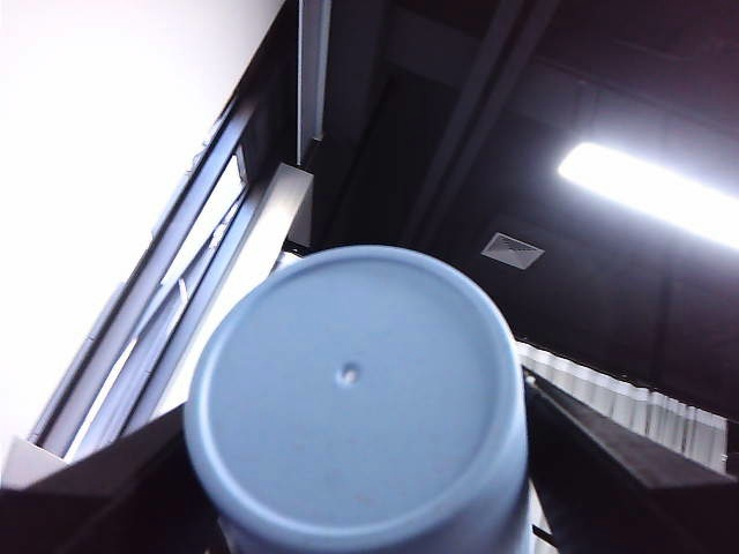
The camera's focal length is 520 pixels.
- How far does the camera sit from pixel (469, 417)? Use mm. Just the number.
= 84
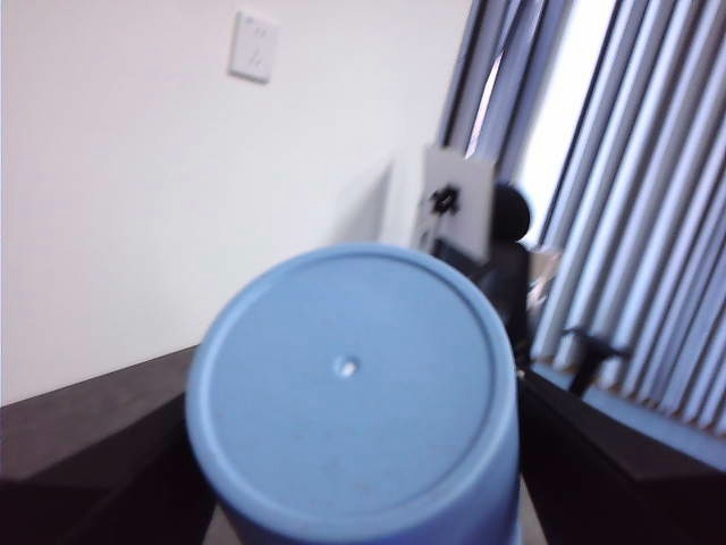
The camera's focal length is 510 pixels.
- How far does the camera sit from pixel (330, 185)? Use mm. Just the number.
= 1129
